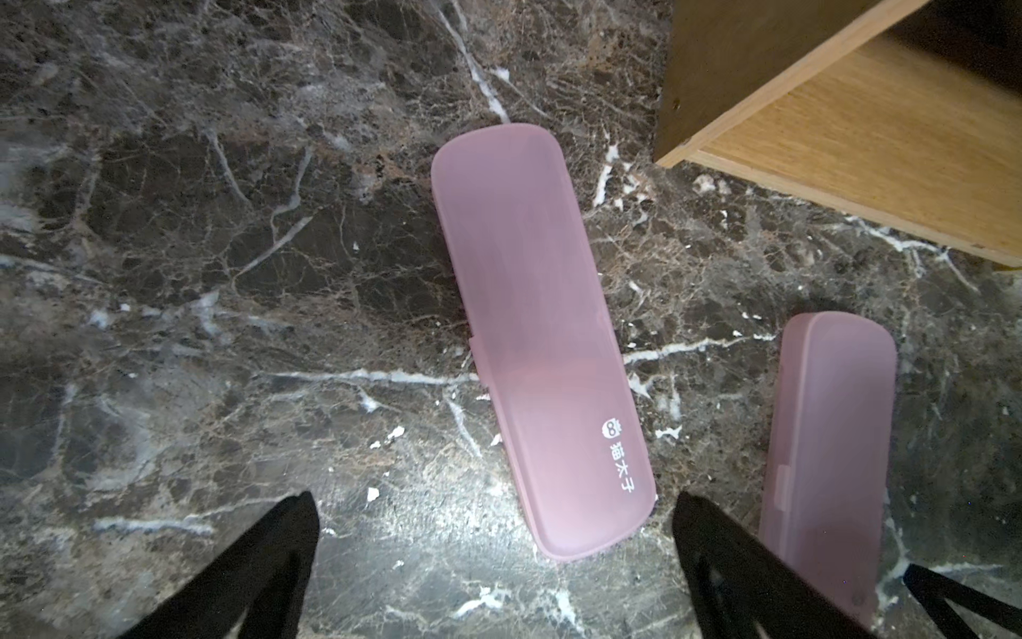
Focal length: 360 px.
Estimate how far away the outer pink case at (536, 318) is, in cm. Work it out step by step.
Physical size ≈ 21.7 cm
Edges: (482, 129), (602, 548)
Size in pixels = √((602 - 482)² + (548 - 129)²) = 436 px
Distance = focal length × physical size / size in pixels = 360 × 21.7 / 436 = 17.9 cm
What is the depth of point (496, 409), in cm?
18.4
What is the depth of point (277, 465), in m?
0.174
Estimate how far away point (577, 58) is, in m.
0.220
